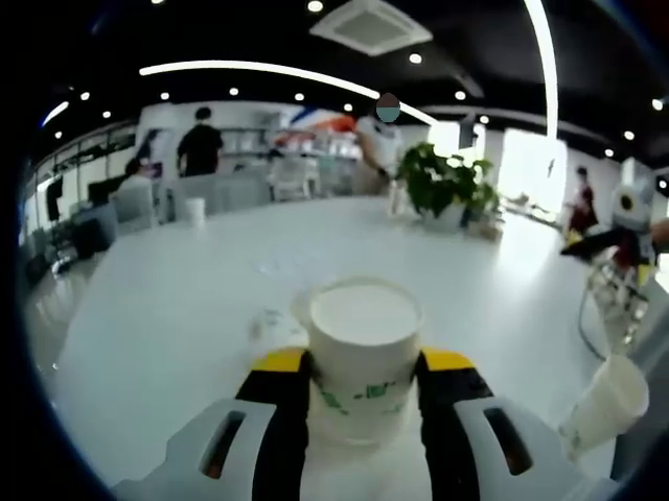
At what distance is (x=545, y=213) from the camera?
2.307 metres

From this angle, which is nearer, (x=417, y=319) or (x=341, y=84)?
(x=417, y=319)

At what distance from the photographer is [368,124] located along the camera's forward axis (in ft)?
4.565

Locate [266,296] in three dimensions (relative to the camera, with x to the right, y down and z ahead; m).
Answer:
(-0.134, 0.061, 0.308)

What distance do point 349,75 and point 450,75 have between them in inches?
76.36

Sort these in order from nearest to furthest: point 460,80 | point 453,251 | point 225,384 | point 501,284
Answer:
point 225,384
point 501,284
point 453,251
point 460,80

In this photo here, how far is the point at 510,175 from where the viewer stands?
4.020 m

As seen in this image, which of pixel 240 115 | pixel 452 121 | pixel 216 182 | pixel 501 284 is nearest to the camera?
pixel 501 284

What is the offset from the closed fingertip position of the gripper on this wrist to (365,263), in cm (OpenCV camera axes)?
(2.0, -3.6, 32.2)

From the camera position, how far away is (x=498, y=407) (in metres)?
0.054

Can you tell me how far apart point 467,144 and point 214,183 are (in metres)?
2.063

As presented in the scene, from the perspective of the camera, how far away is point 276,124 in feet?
13.747

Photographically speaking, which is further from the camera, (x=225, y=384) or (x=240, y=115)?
(x=240, y=115)

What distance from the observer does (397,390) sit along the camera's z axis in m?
0.091

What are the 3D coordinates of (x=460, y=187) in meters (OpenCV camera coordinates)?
(0.331, -0.219, 0.632)

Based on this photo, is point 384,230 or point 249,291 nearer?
point 249,291

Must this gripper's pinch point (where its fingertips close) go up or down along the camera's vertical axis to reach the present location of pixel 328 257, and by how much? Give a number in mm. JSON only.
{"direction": "up", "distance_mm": 48}

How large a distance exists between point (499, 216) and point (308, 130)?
17.182 ft

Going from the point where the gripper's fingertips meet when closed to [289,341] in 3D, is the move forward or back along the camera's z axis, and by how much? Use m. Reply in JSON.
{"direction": "forward", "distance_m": 0.024}

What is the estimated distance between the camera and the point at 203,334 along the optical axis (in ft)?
0.707

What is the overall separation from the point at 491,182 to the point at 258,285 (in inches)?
221.83

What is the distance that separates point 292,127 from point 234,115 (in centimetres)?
143.1

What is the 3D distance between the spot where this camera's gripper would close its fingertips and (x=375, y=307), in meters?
0.039

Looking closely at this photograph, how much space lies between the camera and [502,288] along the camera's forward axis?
38.1 cm

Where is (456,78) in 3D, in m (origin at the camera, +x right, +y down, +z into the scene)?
(1.788, -3.183, 2.742)

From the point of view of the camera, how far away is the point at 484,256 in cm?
54.0

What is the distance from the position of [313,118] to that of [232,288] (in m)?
5.635
